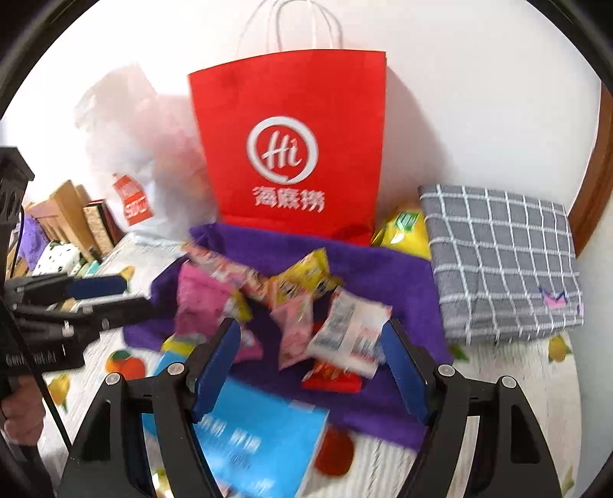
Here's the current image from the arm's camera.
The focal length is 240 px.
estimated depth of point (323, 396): 20.0 cm
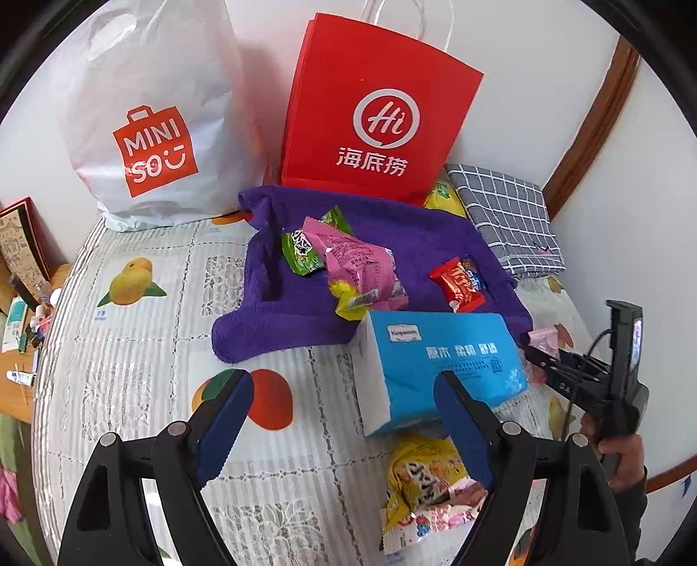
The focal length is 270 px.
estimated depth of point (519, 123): 38.2 cm
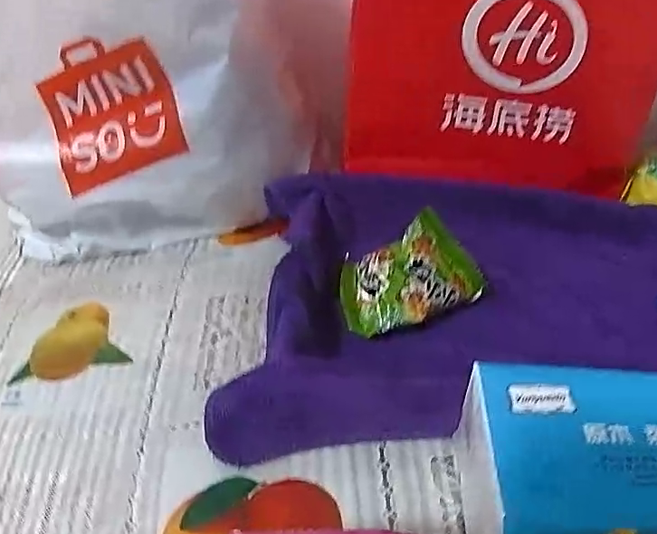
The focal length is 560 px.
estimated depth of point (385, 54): 35.9 cm
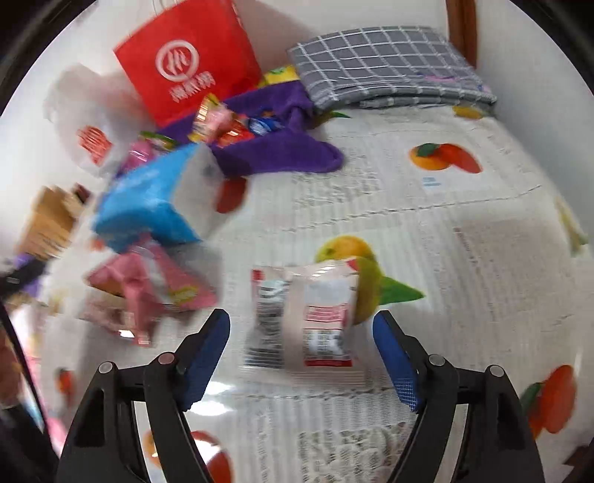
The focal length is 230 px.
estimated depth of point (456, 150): 18.8 cm
